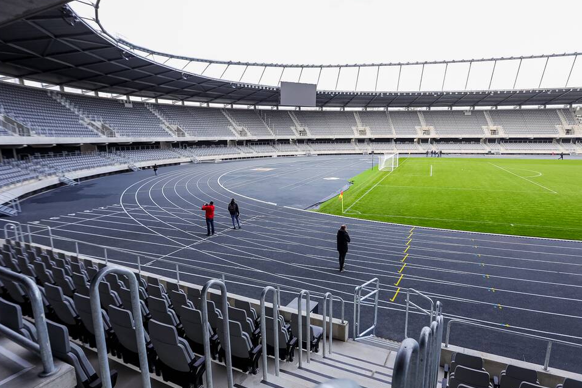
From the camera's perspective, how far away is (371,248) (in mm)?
14122

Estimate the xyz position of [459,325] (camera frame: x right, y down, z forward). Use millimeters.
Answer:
(4256, 3315, 8232)

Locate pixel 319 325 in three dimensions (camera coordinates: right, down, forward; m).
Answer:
(0.63, 2.82, 7.11)

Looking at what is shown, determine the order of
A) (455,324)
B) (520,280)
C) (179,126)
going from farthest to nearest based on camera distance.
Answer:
1. (179,126)
2. (520,280)
3. (455,324)

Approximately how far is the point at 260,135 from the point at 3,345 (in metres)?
73.3

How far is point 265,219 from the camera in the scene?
61.9ft

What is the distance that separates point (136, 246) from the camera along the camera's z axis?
1428cm

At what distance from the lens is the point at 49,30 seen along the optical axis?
88.5 ft

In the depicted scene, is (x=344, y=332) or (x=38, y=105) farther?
(x=38, y=105)

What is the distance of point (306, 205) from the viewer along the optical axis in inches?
889

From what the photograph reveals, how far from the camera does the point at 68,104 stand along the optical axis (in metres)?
44.9

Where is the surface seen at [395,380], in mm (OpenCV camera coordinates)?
(450, 803, 1408)

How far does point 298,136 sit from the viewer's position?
79.8 metres

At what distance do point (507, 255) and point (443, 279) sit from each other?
4.01 meters

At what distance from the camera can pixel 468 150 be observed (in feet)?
252

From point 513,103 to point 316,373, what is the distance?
306 feet

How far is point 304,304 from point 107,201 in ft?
66.7

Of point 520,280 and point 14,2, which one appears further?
point 520,280

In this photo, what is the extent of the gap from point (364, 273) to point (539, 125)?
8687 cm

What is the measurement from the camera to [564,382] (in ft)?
14.3

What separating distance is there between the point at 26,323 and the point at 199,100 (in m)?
69.0

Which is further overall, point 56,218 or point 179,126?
point 179,126

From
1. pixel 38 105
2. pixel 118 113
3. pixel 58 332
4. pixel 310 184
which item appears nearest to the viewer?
pixel 58 332
